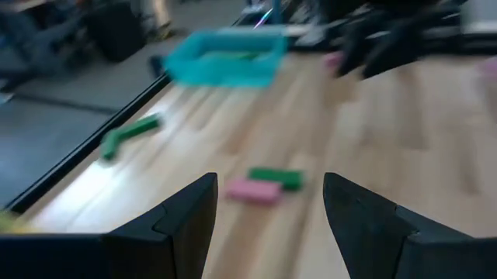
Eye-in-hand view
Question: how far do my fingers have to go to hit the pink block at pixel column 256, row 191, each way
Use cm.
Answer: The fingertips need to go 0.2cm left, 11.7cm down and 18.9cm forward.

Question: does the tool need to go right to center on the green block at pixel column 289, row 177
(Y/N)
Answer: Y

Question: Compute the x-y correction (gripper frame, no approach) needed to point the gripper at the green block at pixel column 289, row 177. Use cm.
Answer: The sideways and vertical offset from the gripper's axis to the green block at pixel column 289, row 177 is 4.1cm right and 10.4cm down.

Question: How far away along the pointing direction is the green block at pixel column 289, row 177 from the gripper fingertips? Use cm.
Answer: Around 20.2cm forward.

